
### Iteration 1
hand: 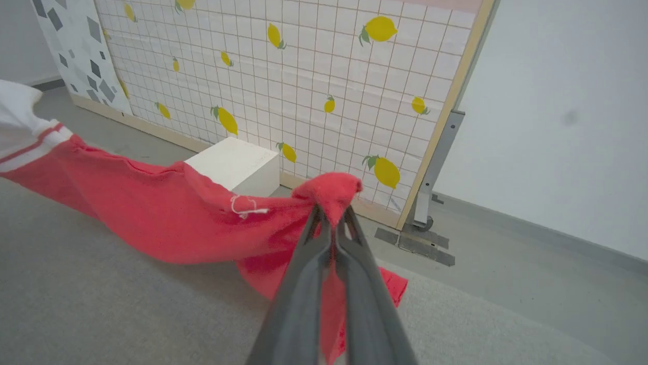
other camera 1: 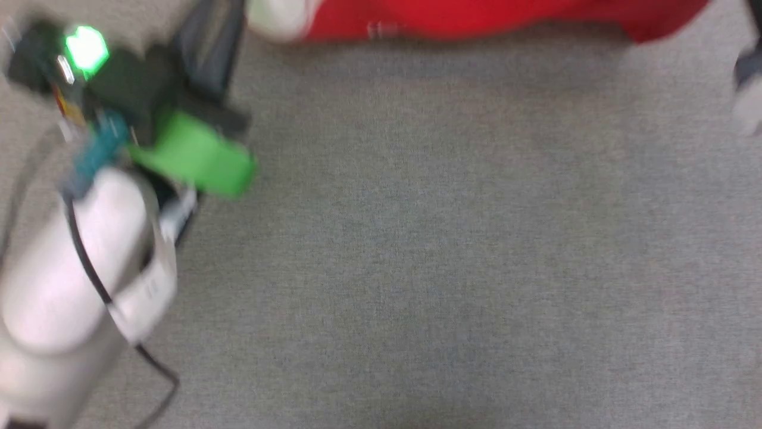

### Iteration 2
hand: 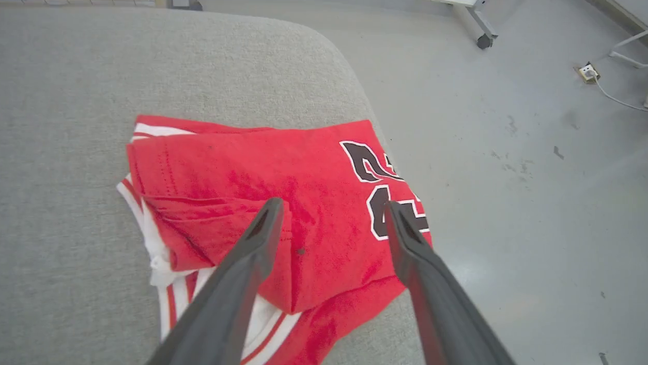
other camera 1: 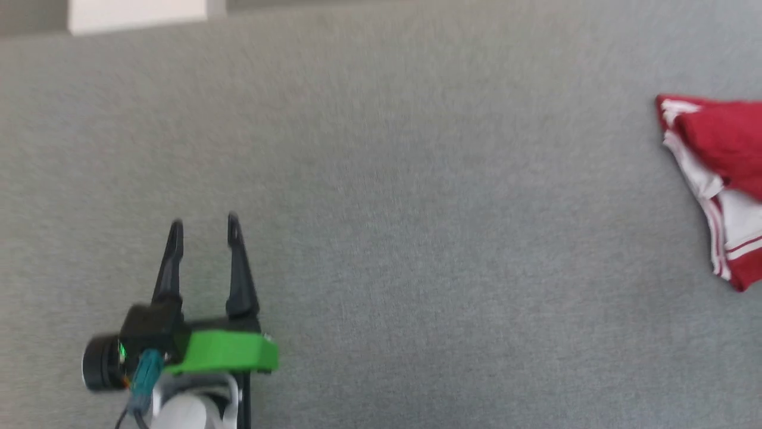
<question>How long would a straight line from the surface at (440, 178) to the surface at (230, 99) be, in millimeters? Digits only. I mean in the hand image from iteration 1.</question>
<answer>753</answer>
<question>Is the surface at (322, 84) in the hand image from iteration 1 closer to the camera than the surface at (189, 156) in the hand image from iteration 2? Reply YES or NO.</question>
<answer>NO</answer>
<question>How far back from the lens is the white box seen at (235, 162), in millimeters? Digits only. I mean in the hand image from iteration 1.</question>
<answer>827</answer>
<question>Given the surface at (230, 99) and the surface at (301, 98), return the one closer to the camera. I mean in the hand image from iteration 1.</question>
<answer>surface at (301, 98)</answer>
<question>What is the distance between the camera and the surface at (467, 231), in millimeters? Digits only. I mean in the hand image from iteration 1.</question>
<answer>850</answer>
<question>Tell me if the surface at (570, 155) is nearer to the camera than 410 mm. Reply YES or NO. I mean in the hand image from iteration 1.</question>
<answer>NO</answer>
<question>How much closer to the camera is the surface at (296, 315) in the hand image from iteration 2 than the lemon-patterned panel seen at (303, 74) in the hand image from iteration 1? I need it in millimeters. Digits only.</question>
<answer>532</answer>
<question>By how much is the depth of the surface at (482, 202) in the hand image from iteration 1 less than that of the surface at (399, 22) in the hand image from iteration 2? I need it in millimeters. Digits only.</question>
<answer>144</answer>
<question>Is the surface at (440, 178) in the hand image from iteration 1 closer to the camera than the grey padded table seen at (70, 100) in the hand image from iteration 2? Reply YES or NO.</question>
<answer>NO</answer>
